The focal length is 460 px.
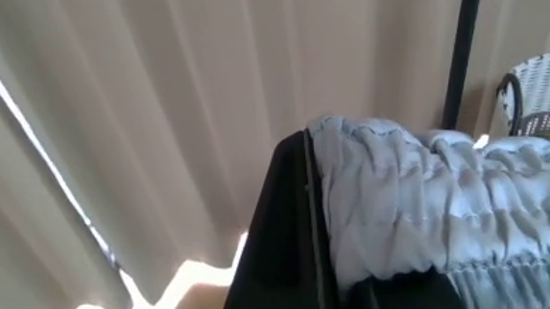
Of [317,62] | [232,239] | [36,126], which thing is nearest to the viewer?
[36,126]

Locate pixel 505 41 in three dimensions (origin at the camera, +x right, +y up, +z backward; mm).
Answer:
(528, 259, -1038)

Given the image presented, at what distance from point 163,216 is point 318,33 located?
477mm

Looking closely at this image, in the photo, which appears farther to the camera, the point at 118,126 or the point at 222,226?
the point at 222,226

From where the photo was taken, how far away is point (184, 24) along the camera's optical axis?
719 mm

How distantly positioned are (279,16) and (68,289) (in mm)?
720

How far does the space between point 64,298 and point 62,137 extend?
1.450 ft

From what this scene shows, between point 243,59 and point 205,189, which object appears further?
point 205,189

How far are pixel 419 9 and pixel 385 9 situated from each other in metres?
0.080

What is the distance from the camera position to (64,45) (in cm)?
67.6

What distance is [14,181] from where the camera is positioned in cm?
76.1

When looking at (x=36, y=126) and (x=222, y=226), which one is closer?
(x=36, y=126)

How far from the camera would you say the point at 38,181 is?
76.2 cm

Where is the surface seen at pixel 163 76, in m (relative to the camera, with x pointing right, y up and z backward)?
(-0.177, 0.124, -0.741)

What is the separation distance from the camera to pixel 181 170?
0.863 metres

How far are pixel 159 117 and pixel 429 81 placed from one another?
581 mm

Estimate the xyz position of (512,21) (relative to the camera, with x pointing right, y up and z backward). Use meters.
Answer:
(0.530, 0.296, -1.011)

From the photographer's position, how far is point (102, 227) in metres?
0.875

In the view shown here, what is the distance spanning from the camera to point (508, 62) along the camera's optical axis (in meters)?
1.087

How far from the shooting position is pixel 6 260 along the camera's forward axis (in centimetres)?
85.7

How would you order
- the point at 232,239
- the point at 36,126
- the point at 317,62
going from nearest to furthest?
1. the point at 36,126
2. the point at 317,62
3. the point at 232,239

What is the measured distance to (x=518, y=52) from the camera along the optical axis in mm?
1080

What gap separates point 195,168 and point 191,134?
0.257 feet
